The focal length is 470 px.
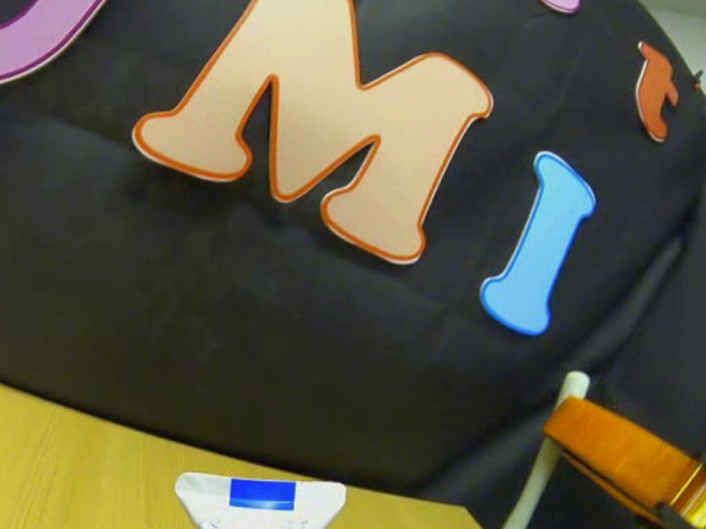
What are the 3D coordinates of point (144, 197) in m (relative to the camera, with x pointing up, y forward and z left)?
(0.079, 0.407, 0.192)

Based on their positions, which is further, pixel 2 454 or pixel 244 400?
pixel 244 400

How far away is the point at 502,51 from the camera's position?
1.794ft

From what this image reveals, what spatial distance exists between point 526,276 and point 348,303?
0.916ft

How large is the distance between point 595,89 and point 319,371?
0.667 metres

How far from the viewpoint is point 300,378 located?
0.532 metres

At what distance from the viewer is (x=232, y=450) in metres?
0.521

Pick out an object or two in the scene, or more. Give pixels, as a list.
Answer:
- whole toothbrush [521,509]

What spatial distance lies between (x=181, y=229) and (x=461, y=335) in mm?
388

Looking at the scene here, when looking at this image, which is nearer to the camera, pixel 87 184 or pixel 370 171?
pixel 87 184

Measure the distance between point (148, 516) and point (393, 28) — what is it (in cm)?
62.3

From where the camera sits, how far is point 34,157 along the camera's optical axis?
348 millimetres

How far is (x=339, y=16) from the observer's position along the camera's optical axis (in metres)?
0.437

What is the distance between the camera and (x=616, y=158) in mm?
679

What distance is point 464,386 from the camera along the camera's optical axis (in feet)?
2.084

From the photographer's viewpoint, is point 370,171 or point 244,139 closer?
point 244,139

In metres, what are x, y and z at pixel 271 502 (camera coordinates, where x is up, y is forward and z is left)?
(-0.070, 0.105, 0.020)

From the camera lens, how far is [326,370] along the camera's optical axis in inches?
21.39
